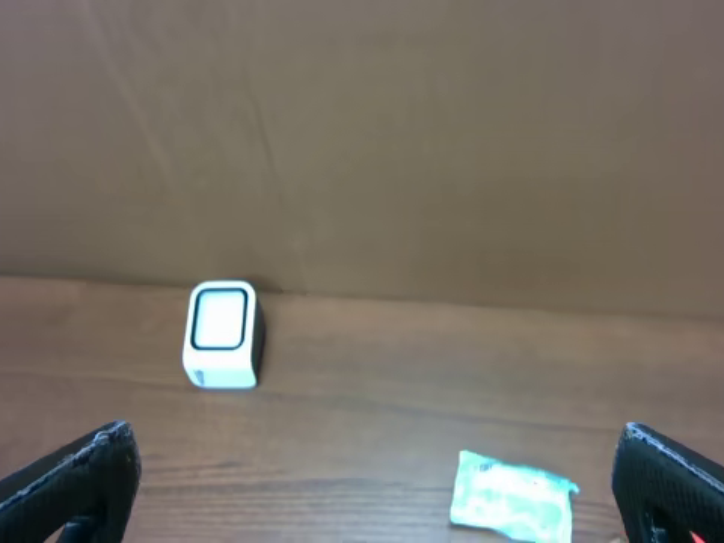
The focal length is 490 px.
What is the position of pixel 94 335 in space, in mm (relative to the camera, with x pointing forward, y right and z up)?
(742, -402, -96)

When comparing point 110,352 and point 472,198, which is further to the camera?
point 110,352

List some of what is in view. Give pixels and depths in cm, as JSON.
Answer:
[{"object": "brown back wall", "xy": [501, 136], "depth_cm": 49.0}, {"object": "white scanner", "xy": [220, 335], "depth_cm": 63.5}, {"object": "teal packet", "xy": [512, 495], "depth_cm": 51.8}]

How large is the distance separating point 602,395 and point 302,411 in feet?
1.24

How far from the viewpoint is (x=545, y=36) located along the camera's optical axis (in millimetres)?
407

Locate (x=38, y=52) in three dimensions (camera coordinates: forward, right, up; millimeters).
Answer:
(507, -333, 226)

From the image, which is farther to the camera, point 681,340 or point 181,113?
point 681,340

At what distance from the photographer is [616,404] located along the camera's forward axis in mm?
592

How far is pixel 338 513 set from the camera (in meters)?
0.55

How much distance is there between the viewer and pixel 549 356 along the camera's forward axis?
642 mm

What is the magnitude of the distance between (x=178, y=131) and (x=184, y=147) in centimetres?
2.1

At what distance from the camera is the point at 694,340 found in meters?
0.63

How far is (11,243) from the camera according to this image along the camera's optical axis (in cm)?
79.8

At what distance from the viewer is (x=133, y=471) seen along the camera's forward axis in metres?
0.10

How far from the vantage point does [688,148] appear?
1.517 ft

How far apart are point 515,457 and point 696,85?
42.5cm

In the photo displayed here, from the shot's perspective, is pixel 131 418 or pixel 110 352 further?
pixel 110 352

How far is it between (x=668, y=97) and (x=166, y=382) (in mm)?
675
